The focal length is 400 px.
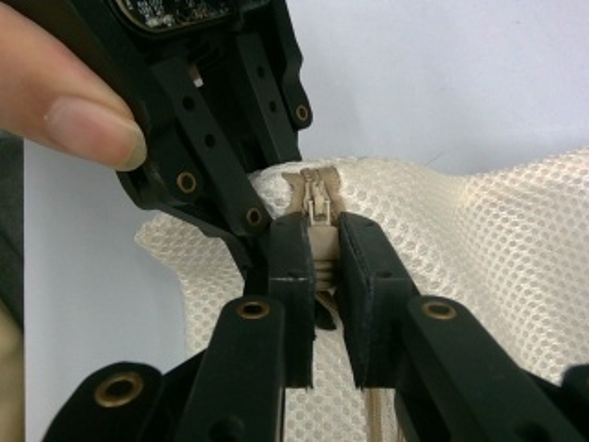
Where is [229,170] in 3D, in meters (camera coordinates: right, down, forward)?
(-0.019, -0.015, 0.116)

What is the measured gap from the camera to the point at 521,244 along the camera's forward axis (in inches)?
6.46

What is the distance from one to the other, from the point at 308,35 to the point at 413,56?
0.182 ft

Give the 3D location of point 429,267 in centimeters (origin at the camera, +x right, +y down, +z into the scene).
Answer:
(4.2, 1.5, 12.6)

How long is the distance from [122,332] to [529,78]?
0.23m

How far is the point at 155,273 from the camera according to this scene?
16.4cm

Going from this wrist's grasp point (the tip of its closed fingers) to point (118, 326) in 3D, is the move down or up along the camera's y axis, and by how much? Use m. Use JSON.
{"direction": "down", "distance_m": 0.036}

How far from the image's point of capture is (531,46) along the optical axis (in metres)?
0.22

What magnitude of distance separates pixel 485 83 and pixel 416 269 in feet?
0.44

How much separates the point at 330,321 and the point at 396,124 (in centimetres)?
12.0

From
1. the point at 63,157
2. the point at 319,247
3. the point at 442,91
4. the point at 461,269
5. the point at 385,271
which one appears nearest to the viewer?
the point at 385,271

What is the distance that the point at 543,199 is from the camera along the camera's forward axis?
0.16 meters

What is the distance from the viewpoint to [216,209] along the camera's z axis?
0.377 feet

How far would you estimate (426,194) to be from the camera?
14.4 centimetres

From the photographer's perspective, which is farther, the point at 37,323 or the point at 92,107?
the point at 37,323

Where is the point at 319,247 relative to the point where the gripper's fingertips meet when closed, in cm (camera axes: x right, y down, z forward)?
(-0.1, 0.0, -1.5)

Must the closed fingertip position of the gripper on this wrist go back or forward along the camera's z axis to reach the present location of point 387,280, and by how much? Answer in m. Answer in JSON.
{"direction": "back", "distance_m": 0.040}

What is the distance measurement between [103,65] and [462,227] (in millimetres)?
142

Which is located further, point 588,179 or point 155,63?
point 588,179

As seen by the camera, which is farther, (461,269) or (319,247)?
(461,269)

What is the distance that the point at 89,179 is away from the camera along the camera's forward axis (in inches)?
6.83

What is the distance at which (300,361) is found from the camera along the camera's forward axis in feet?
0.25

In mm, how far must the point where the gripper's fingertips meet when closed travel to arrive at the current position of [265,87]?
55

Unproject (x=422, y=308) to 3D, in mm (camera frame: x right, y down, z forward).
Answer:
(22, 15, 68)

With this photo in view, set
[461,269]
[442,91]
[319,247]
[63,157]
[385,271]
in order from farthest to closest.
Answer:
[442,91] > [63,157] > [461,269] > [319,247] > [385,271]

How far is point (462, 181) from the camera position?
6.93 inches
